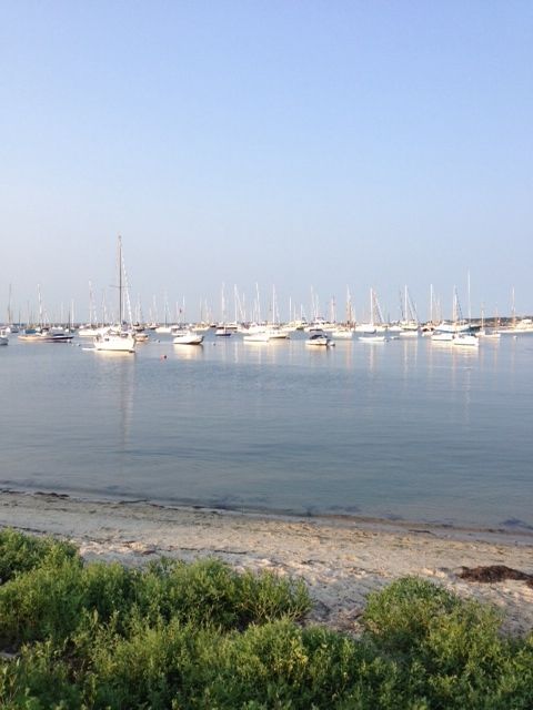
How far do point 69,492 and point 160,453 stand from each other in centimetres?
540

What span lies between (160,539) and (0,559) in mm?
3788

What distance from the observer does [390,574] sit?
959cm

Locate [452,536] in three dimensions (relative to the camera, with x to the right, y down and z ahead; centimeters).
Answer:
(369, 360, 1327)

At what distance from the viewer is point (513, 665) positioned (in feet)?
18.4

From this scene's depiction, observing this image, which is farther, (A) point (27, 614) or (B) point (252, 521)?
(B) point (252, 521)

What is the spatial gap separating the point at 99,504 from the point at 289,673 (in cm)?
1112

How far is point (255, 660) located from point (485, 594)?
171 inches

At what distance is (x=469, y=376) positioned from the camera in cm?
5438

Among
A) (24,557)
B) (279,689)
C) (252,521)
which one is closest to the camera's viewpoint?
(279,689)

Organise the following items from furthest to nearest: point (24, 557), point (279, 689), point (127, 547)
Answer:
1. point (127, 547)
2. point (24, 557)
3. point (279, 689)

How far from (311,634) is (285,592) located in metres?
1.34

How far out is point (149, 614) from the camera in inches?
257

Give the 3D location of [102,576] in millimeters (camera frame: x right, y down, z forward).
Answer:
(-1813, 2452, 7402)

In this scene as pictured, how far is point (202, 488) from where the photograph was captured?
17.4m

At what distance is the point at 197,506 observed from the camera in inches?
615

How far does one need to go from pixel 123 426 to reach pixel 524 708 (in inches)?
982

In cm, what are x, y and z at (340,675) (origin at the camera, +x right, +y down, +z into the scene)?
(60, 260, 543)

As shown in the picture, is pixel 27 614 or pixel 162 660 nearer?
pixel 162 660

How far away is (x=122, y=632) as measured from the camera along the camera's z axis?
655 centimetres

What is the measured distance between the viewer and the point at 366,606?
24.8ft

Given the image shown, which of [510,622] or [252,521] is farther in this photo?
[252,521]

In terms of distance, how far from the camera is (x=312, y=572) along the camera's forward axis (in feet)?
30.5
